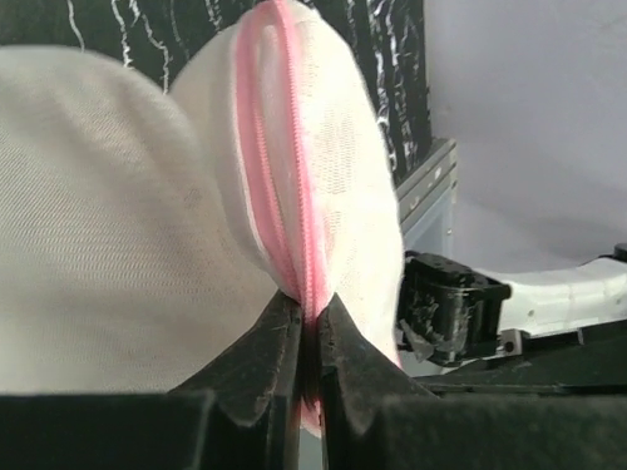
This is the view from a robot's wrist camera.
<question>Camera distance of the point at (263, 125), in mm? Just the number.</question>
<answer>130</answer>
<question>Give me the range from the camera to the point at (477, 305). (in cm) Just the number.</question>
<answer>45.4</answer>
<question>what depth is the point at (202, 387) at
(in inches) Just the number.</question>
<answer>3.1</answer>
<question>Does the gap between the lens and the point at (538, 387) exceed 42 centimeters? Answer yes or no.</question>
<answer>No.</answer>
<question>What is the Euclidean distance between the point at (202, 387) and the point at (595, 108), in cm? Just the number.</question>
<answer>63.8</answer>
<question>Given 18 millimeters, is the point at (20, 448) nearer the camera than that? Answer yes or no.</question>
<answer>No.</answer>
